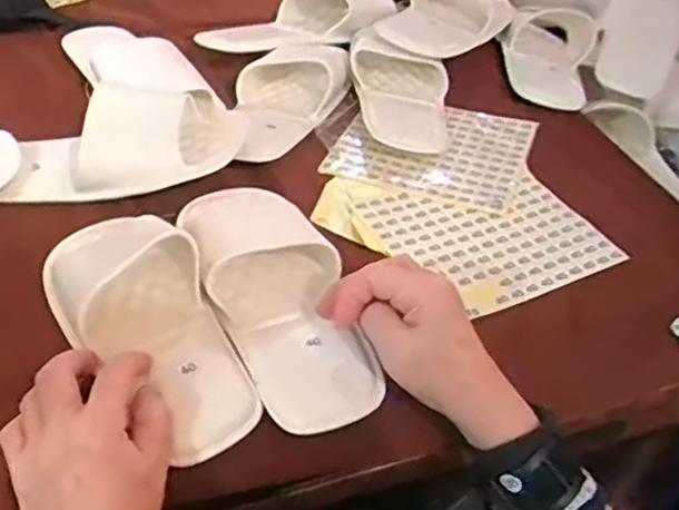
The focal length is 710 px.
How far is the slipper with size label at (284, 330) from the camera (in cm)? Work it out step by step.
Edges: (235, 189), (339, 429)
True span ≈ 18.6 cm
Span in pixels = √((339 - 235)² + (429 - 189)²) = 262 px
Depth = focal length × true span / span in pixels = 710 × 18.6 / 262 = 50.4 cm
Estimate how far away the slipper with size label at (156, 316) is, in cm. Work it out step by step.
Edges: (101, 222), (200, 463)
True span ≈ 17.6 cm
Span in pixels = √((200 - 101)² + (463 - 222)²) = 261 px
Depth = focal length × true span / span in pixels = 710 × 17.6 / 261 = 47.9 cm
